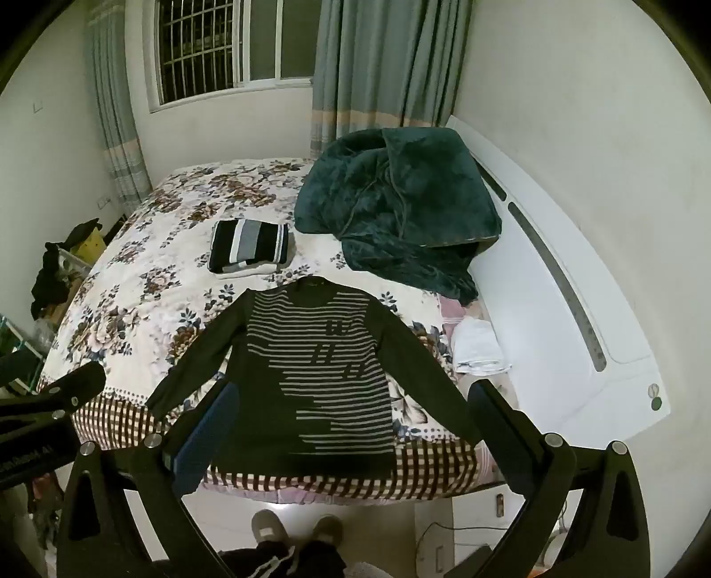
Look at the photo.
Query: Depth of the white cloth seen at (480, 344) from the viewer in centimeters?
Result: 80.8 centimetres
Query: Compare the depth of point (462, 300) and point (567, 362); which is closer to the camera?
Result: Point (567, 362)
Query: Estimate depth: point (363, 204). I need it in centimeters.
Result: 109.2 centimetres
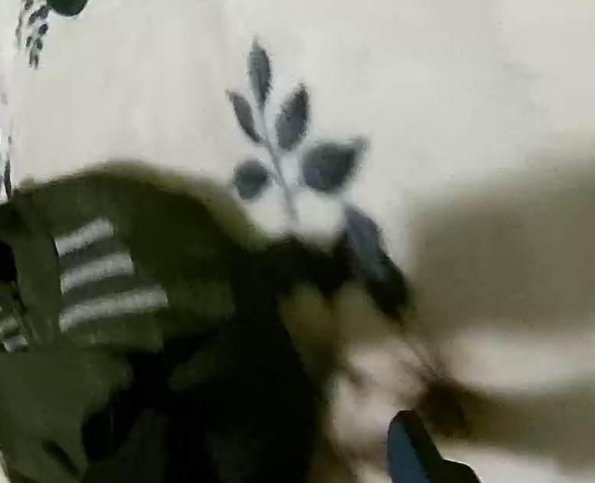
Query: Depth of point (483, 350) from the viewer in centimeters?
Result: 9.9 centimetres
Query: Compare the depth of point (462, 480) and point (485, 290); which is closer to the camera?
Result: Point (462, 480)
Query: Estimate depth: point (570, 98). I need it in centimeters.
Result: 7.8 centimetres
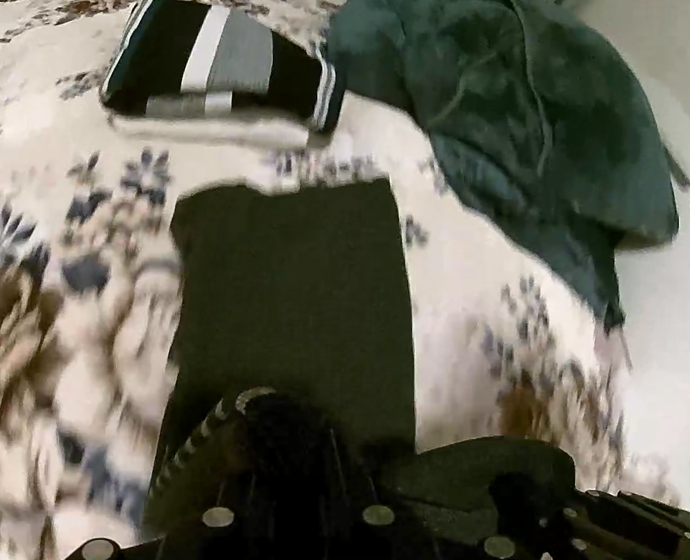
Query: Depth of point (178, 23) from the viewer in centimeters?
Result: 41.9 centimetres
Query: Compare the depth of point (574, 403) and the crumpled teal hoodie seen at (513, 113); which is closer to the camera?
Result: Point (574, 403)
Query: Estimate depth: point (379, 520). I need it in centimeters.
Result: 7.4 centimetres
